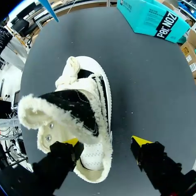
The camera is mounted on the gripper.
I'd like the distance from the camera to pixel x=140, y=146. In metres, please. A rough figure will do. 0.07 metres
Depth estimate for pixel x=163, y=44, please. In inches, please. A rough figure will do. 8 inches
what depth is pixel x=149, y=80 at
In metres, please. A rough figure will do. 0.19 metres
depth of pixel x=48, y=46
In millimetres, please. 243 millimetres
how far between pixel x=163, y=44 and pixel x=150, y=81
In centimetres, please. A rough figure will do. 21 centimetres
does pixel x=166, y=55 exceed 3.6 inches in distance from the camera yes
